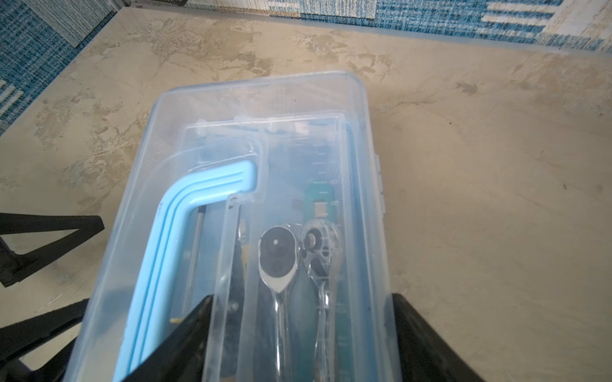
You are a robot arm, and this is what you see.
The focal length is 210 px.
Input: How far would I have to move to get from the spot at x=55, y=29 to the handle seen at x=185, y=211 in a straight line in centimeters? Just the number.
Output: 69.2
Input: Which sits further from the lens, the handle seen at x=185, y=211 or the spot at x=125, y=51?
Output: spot at x=125, y=51
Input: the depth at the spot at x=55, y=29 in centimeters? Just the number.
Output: 48.0
